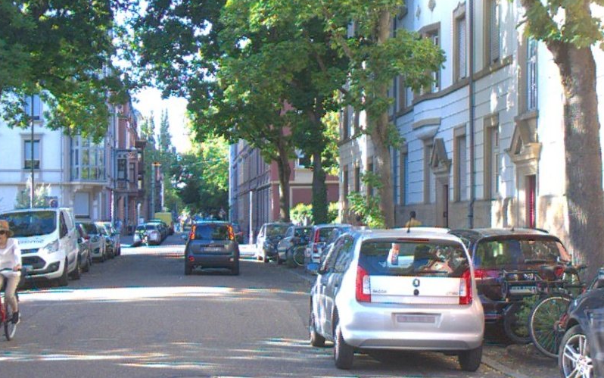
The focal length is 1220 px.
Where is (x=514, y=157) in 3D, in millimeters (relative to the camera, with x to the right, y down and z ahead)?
(4781, -663, 27579)

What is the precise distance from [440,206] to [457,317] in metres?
23.5

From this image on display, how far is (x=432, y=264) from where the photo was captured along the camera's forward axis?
521 inches

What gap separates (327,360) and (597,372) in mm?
3736

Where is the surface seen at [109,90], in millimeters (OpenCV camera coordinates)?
(-8798, -4259, 55820)

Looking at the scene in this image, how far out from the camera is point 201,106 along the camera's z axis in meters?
59.4

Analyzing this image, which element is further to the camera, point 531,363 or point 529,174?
point 529,174

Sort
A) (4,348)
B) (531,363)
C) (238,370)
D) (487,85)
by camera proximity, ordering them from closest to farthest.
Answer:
(238,370)
(531,363)
(4,348)
(487,85)

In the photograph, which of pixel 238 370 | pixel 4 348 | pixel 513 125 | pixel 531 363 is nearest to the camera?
pixel 238 370

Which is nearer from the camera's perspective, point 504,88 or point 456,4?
point 504,88

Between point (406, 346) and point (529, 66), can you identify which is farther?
point (529, 66)

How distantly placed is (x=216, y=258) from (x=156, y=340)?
19.3m

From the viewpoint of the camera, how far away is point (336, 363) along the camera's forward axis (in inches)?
537

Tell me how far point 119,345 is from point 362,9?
42.0 feet

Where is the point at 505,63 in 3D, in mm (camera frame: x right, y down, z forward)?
(4770, -2801, 28777)

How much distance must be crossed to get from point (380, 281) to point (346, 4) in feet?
45.2

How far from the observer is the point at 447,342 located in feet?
42.7

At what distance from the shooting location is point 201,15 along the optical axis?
4148 centimetres

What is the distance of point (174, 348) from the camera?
1493 cm

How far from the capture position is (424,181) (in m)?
38.7

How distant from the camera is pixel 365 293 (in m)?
13.2

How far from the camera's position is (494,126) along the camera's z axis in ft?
101

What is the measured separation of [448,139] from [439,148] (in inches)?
16.7
